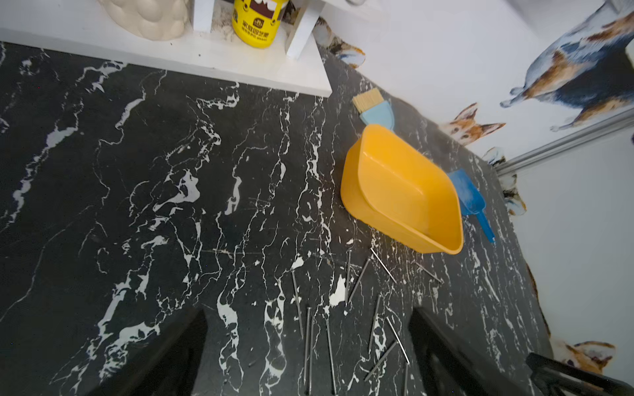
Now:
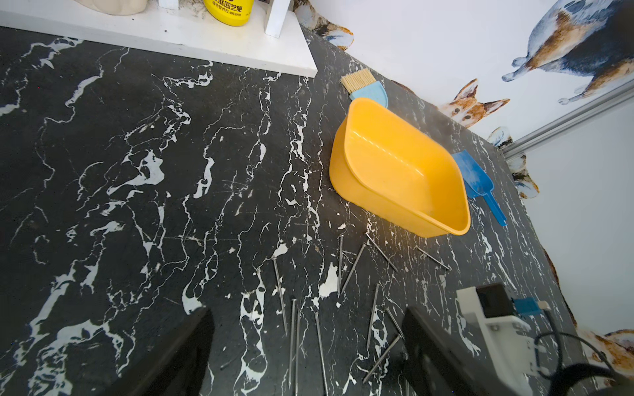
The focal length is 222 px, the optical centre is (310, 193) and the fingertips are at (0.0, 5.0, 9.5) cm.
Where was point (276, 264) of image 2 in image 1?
[294, 275]
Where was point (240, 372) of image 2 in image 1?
[265, 369]
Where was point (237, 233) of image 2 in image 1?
[262, 247]
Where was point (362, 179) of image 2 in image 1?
[370, 201]
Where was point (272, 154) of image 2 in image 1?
[291, 173]
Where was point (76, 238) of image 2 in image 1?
[130, 250]
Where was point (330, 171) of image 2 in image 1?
[341, 189]
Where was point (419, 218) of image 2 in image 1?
[418, 237]
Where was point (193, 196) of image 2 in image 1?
[224, 213]
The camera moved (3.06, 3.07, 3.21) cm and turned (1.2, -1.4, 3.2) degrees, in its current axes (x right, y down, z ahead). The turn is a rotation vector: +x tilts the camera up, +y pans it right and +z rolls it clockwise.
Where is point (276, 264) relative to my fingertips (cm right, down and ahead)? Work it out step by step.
Match in image 1: (294, 275)
Lens distortion: small
With the camera's turn undone = (294, 275) rotated by (-1.2, 1.4, -3.2) degrees = (304, 281)
Disparity in x = 304 - 276 = 28 px
Pixels from centre = 304 - 310 = -6 px
Depth = (focal length × move right - pixels from centre × move ahead) / disparity = (222 × 3.06 - (-6) × 3.21) / 28 = (679.32 - (-19.26)) / 28 = 698.58 / 28 = 24.9 cm
Right of the camera ≈ -3.8 cm
Down from the camera ≈ 7.4 cm
Offset = (right, down, depth) - fingertips = (-3.8, 7.4, 24.9) - (0.0, 5.0, 9.5) = (-3.8, 2.4, 15.4) cm
Would closing now pinch that exact spot? no
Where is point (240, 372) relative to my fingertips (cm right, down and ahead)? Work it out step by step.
Match in image 1: (265, 369)
Lens distortion: small
With the camera's turn undone = (265, 369) rotated by (-1.2, 1.4, -3.2) degrees = (280, 378)
Disparity in x = 280 - 240 = 40 px
Pixels from centre = 280 - 310 = -30 px
Depth = (focal length × move right - pixels from centre × move ahead) / disparity = (222 × 3.06 - (-30) × 3.21) / 40 = (679.32 - (-96.3)) / 40 = 775.62 / 40 = 19.4 cm
Right of the camera ≈ -6.0 cm
Down from the camera ≈ 14.7 cm
Offset = (right, down, depth) - fingertips = (-6.0, 14.7, 19.4) - (0.0, 5.0, 9.5) = (-6.0, 9.7, 9.9) cm
Would closing now pinch that exact spot? no
